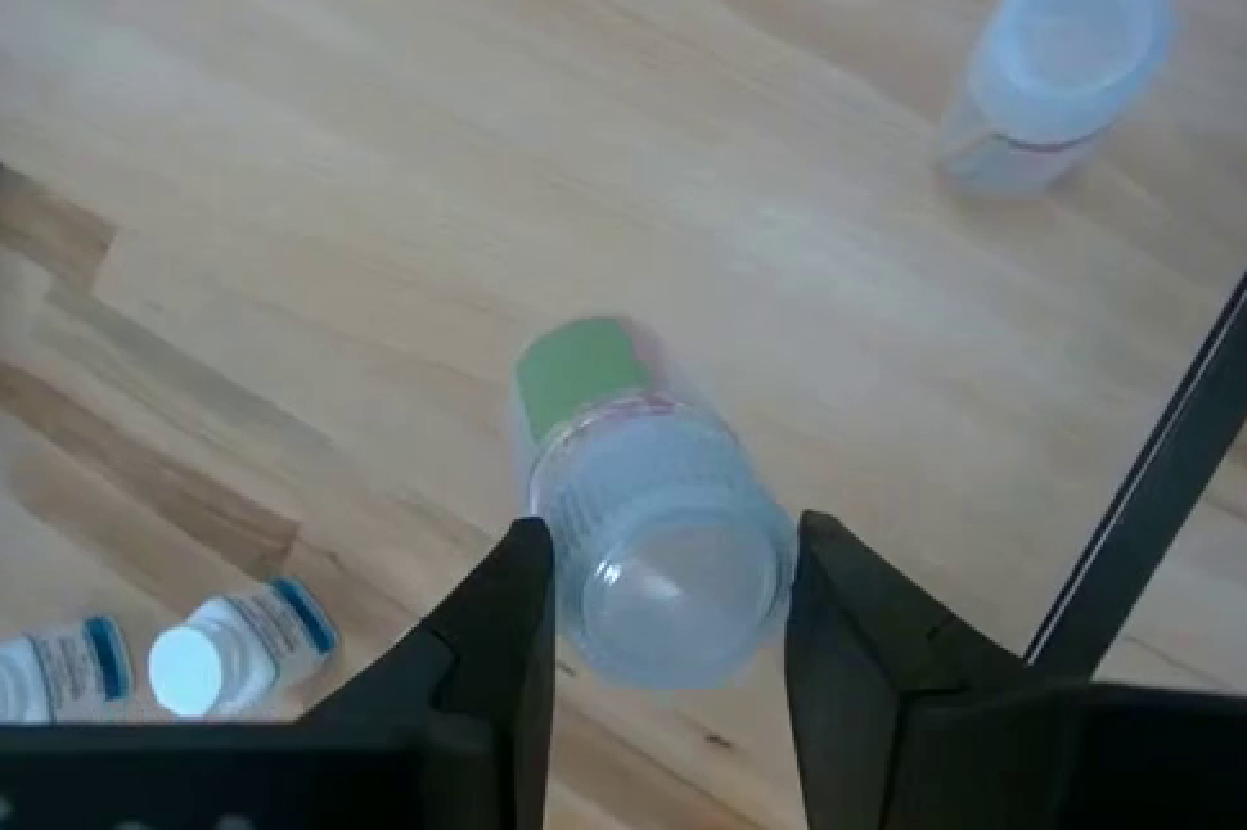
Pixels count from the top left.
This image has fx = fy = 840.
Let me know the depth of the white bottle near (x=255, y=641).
Roughly 37.2 cm.
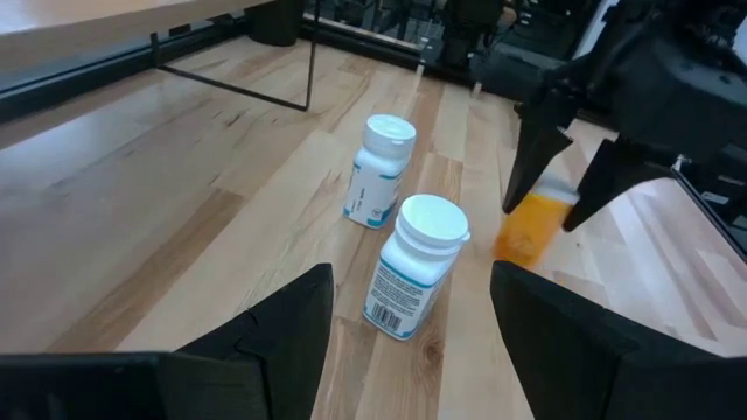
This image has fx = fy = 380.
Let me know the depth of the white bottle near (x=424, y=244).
Roughly 20.1 cm.
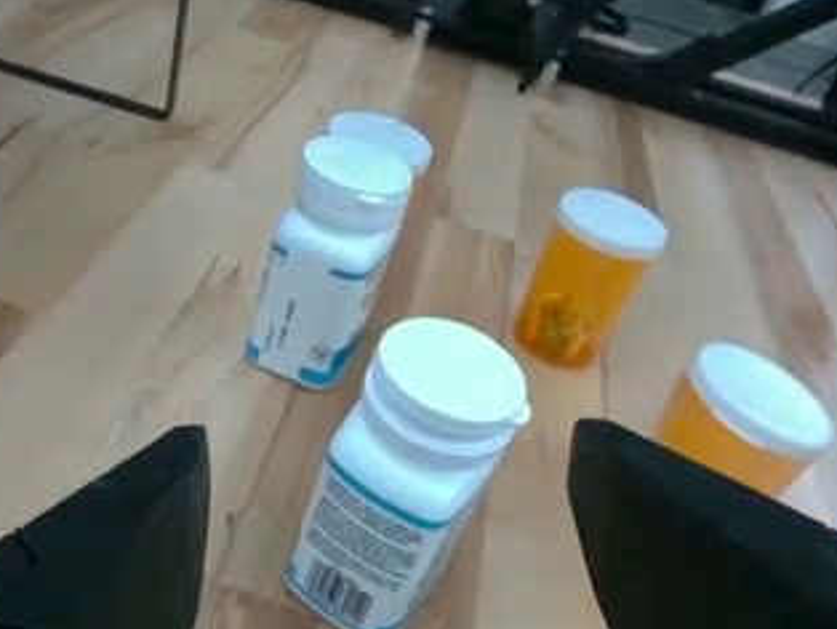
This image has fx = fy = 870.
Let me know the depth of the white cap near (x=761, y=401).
Roughly 26.1 cm.
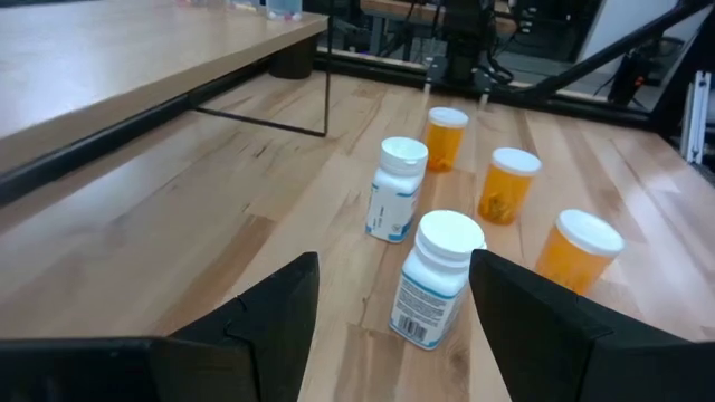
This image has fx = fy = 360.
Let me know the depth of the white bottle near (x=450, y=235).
Roughly 21.0 cm.
